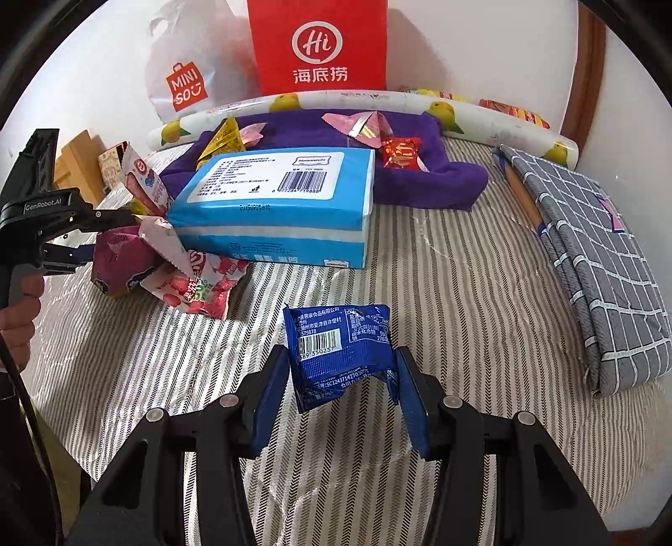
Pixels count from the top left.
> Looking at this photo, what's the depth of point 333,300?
The z-distance from the camera to point 333,300 is 177mm.
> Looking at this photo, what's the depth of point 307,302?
The z-distance from the camera to point 307,302 is 178mm.
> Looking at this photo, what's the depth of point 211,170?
The z-distance from the camera to point 211,170 is 187mm.
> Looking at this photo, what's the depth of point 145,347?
The z-distance from the camera to point 145,347 is 156mm.
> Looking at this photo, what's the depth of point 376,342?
The z-distance from the camera to point 376,342 is 111mm.
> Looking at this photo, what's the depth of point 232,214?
The z-distance from the camera to point 232,214 is 162mm.
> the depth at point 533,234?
From the look of it, point 533,234 is 219mm from the camera.
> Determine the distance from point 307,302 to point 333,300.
As the crow flies, point 307,302 to point 333,300 is 18mm.
